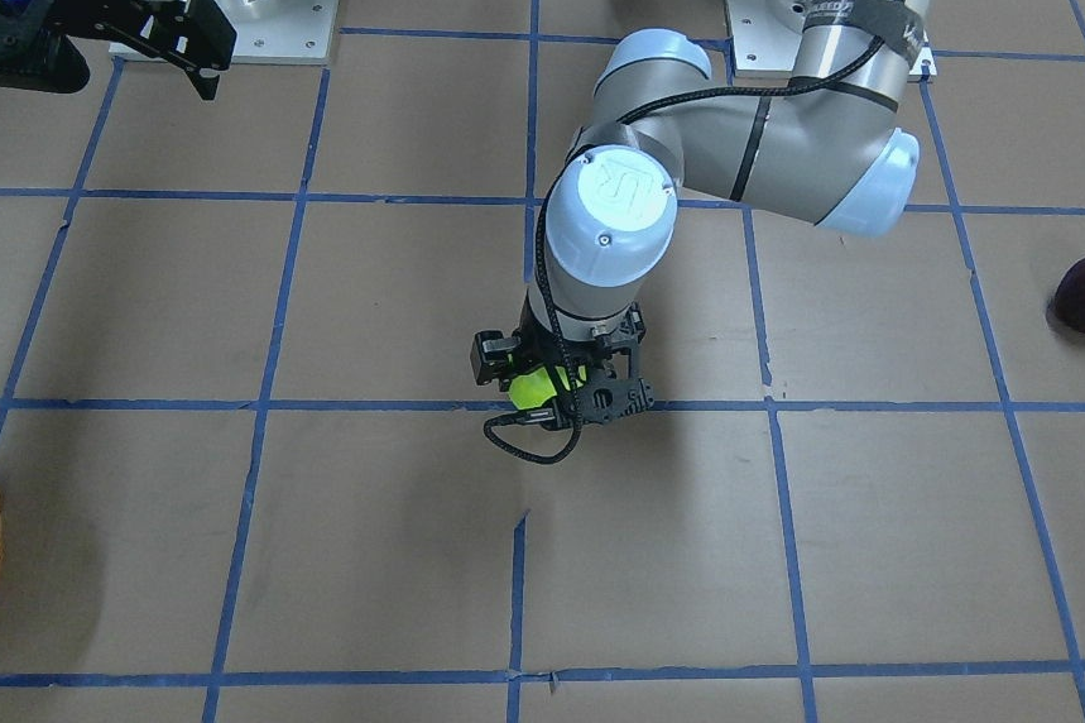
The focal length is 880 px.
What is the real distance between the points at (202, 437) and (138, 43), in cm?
42.3
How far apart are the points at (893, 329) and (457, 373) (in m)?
0.449
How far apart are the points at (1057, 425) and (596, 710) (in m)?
0.521
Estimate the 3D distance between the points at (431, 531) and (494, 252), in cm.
29.8
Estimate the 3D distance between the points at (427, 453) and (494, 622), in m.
0.166
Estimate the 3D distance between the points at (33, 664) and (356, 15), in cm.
76.1
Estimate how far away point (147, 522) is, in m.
0.783
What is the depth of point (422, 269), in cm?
92.8
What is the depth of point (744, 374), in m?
0.880
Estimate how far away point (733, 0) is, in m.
1.129
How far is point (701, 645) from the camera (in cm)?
75.2
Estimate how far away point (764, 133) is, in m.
0.577
